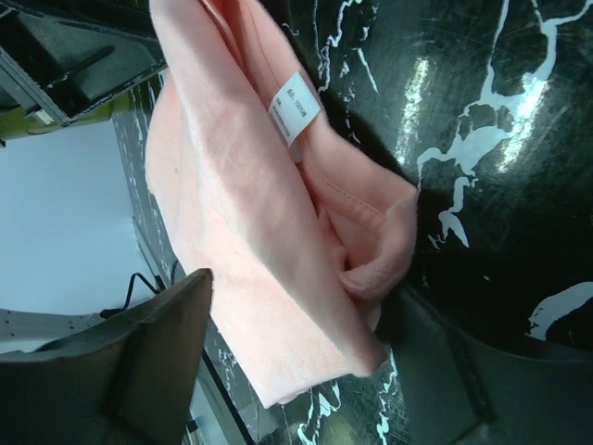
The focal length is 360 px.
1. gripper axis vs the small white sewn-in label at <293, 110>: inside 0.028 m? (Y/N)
N
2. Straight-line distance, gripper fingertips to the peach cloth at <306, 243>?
0.9 in from the fingertips.
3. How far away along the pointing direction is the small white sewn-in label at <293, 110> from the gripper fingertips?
About 2.2 in.
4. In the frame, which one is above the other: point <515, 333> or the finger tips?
In the frame, the finger tips are above point <515, 333>.
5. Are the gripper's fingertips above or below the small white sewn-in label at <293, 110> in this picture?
The gripper's fingertips appear below the small white sewn-in label at <293, 110> in the picture.
